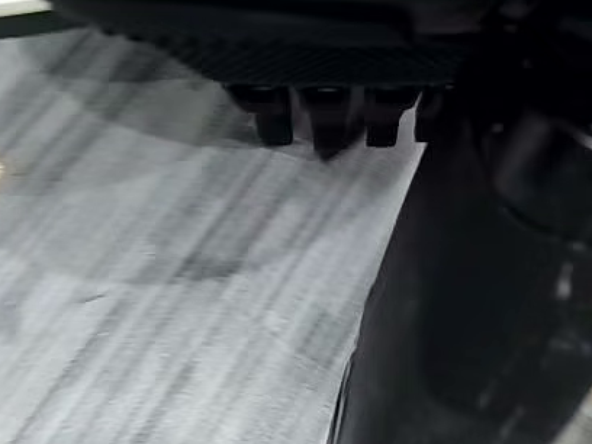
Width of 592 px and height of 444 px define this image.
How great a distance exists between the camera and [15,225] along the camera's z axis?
67.3 cm

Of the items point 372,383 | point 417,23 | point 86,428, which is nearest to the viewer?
point 417,23

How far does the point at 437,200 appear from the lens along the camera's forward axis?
61 mm

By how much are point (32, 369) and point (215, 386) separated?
0.750 feet

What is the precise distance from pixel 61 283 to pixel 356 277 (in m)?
0.39

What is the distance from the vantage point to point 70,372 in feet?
1.98

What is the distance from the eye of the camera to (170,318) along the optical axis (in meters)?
0.60

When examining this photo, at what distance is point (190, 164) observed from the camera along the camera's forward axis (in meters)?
0.67

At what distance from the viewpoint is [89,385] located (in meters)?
0.59

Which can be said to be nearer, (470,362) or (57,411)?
(470,362)

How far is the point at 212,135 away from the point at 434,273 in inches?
25.50

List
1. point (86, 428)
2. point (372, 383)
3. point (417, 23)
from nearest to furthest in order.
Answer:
point (417, 23) → point (372, 383) → point (86, 428)

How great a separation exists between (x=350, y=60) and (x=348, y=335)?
52.7 centimetres

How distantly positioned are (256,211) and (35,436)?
1.206 feet

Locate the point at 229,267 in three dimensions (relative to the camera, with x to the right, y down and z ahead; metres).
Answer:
(-0.086, 0.061, 0.615)

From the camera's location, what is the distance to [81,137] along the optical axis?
0.70 meters

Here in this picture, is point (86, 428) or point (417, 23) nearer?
point (417, 23)

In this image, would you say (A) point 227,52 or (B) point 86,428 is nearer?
(A) point 227,52

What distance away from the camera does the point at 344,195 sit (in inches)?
24.59

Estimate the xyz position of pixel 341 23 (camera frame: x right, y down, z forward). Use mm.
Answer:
(6, -27, 59)

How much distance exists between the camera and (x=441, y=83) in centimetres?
7.6

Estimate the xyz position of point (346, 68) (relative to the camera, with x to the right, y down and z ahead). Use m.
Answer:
(0.009, -0.027, 0.076)

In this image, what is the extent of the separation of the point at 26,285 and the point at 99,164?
0.18m
